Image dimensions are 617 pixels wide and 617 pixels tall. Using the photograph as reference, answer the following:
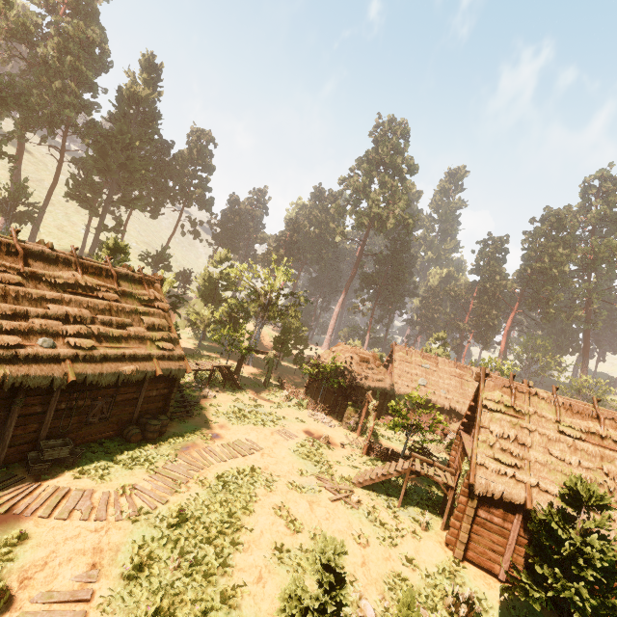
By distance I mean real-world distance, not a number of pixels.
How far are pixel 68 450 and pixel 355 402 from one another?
19.4 metres

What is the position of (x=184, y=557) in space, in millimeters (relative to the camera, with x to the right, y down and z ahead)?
(-3918, 7882, 9758)

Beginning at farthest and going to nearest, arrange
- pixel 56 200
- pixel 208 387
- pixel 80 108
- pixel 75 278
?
pixel 56 200
pixel 80 108
pixel 208 387
pixel 75 278

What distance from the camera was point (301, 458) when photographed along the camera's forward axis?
18.1 metres

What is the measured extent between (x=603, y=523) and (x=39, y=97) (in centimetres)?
5921

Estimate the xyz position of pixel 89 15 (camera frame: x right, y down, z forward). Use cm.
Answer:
(-3124, -4167, 4394)

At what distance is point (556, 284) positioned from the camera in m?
61.1

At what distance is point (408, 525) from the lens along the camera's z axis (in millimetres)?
14516

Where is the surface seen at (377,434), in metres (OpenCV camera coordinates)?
(5.80, 10.59, 25.97)

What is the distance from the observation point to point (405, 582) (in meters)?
11.7

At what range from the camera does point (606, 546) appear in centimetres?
957

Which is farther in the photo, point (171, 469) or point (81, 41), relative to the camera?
point (81, 41)

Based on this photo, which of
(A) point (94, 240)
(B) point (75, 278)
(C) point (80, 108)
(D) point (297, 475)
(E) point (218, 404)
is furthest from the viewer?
(A) point (94, 240)

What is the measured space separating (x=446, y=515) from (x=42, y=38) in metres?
68.9

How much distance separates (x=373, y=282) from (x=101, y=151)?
50539mm

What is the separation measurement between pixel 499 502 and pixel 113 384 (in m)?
17.5

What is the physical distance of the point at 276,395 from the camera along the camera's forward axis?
29688mm

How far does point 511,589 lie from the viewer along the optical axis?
1050cm

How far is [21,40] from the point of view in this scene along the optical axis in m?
38.6

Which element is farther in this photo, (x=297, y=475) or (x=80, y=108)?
(x=80, y=108)

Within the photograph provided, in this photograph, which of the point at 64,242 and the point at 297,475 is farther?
the point at 64,242

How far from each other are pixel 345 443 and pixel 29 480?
1689 cm

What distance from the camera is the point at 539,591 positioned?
1049cm
